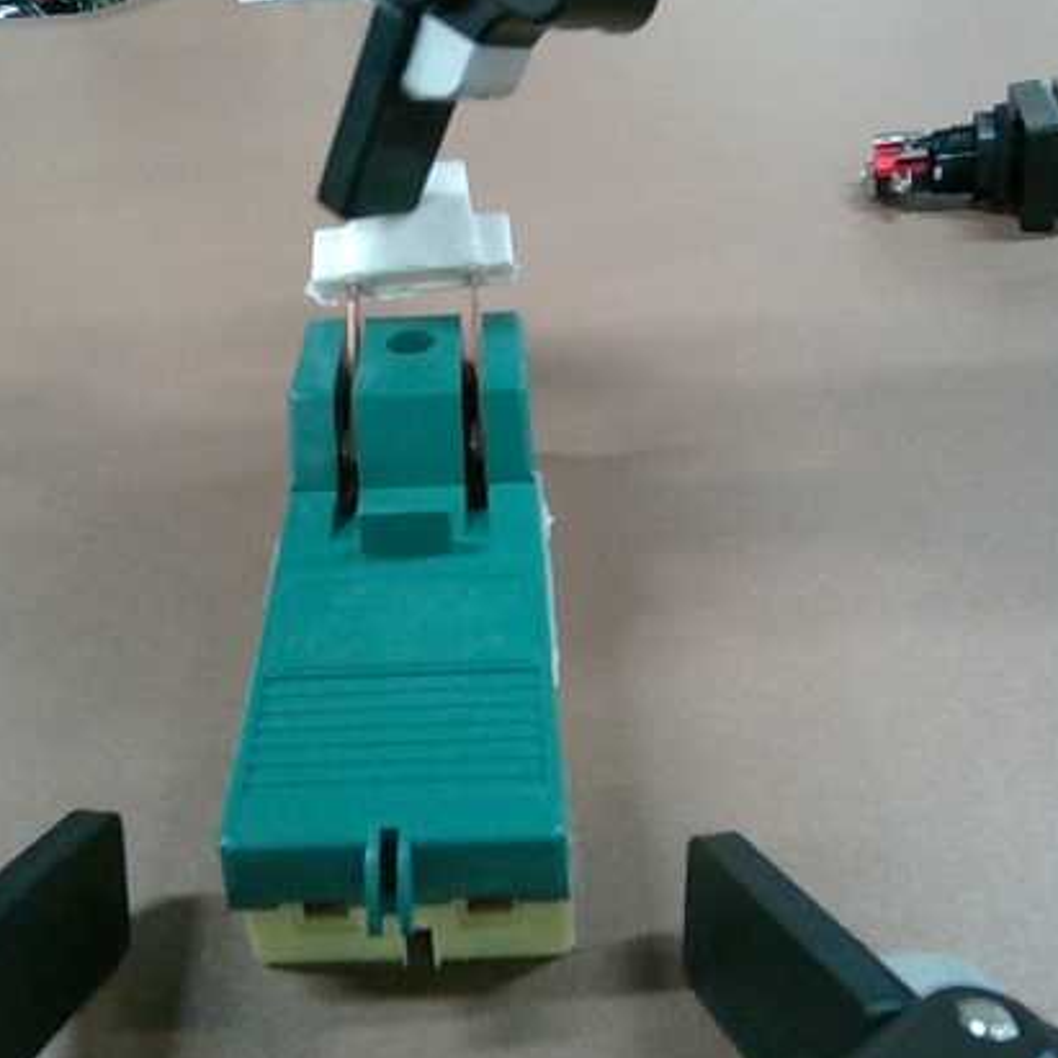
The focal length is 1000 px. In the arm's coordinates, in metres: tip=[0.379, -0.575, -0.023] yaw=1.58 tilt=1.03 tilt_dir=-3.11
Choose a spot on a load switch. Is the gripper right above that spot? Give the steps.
Load switch: at (408, 678)
Where the gripper would land: (413, 859)
Gap right in the image: about 0.003 m
Gap up in the image: about 0.001 m
Image right, in the arm's axes = (cos(yaw), sin(yaw)) = (cos(1.58), sin(1.58)) = (-0.009, 1.000)
Image up, in the arm's axes = (-sin(yaw), cos(yaw)) = (-1.000, -0.009)
Move = gap right * image right + gap up * image up = 0.003 * (-0.009, 1.000) + 0.001 * (-1.000, -0.009) = (-0.001, 0.003) m
New position = tip + move = (0.379, -0.575) + (-0.001, 0.003) = (0.378, -0.572) m
Length of the move = sqrt((-0.001)^2 + 0.003^2) = 0.003 m
Lined up (within 0.02 m)? 0.003 < 0.02, so yes
